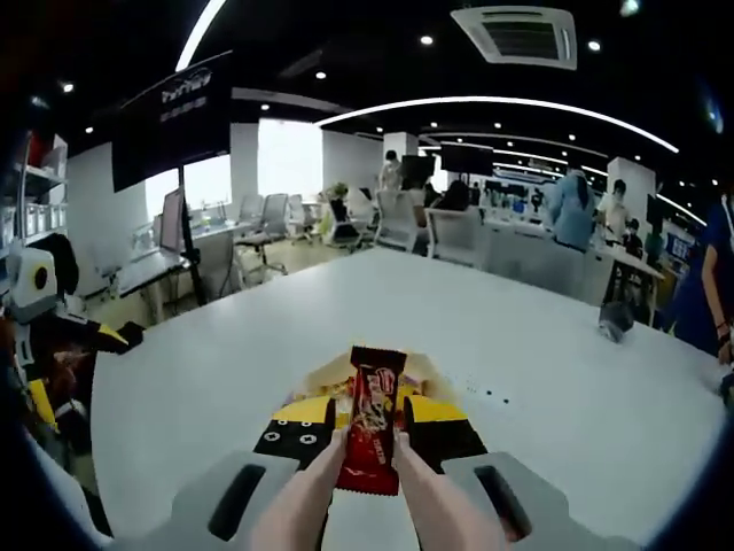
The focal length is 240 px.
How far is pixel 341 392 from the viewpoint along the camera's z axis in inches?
12.64

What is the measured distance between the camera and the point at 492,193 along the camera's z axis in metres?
5.94

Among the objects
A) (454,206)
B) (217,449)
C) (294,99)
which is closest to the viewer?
(217,449)

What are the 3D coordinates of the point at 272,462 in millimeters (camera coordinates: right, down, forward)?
(-29, 51, 52)

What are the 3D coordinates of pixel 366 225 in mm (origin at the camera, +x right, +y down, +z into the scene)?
(-60, -687, 2765)

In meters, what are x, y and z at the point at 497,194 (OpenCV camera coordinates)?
(3.540, -2.544, 5.863)

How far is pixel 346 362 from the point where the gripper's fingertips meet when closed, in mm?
266

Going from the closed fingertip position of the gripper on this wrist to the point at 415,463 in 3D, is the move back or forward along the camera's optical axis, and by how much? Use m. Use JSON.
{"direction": "back", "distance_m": 0.069}

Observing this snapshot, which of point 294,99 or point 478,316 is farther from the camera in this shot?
point 294,99

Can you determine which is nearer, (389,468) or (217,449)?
(389,468)

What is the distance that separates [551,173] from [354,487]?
23.252ft

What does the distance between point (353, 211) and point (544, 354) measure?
3.23 meters

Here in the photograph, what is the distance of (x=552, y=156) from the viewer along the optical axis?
427.9 centimetres

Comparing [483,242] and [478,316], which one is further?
[483,242]

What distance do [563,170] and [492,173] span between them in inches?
183.25

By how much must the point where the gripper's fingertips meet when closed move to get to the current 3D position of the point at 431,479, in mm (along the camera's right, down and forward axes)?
(5, -2, -78)

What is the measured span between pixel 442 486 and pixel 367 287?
673mm

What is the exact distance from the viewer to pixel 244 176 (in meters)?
4.03

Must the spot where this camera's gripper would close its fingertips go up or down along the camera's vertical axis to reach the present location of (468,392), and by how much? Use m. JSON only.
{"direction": "down", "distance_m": 0.117}

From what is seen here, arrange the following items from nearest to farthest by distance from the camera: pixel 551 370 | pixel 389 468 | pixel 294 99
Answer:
1. pixel 389 468
2. pixel 551 370
3. pixel 294 99

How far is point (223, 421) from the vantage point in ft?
0.86

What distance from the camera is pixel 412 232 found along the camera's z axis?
2.08 meters

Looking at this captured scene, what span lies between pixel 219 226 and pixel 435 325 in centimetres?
218.5

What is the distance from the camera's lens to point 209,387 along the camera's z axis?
31.9cm

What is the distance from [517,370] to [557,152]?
6810 millimetres

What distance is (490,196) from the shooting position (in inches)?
235.98

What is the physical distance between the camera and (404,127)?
5.24m
